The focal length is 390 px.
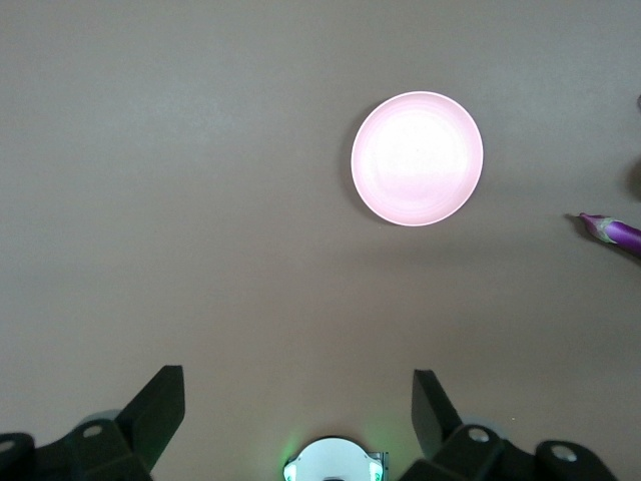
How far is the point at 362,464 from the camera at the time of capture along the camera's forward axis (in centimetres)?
72.5

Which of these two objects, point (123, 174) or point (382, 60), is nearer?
point (382, 60)

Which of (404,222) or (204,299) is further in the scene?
(204,299)

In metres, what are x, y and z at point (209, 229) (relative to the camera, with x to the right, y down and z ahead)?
(-0.187, -0.024, 0.637)

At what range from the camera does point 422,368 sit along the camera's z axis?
700mm

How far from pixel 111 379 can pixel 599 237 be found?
874mm

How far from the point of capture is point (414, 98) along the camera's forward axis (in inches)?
22.37

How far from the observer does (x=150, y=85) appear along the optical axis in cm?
58.1

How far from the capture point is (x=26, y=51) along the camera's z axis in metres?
0.568

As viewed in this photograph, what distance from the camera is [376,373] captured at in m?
0.703

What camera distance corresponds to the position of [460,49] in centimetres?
56.8

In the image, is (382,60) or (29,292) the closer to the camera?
(382,60)

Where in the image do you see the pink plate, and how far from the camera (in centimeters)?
(418, 156), 59.8 centimeters

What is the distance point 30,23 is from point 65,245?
33.1cm

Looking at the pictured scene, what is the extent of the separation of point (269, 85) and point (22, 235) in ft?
1.570

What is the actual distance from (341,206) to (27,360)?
0.629m

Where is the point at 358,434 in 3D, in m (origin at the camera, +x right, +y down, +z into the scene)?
(0.065, 0.361, 0.736)

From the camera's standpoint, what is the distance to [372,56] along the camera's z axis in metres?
0.571
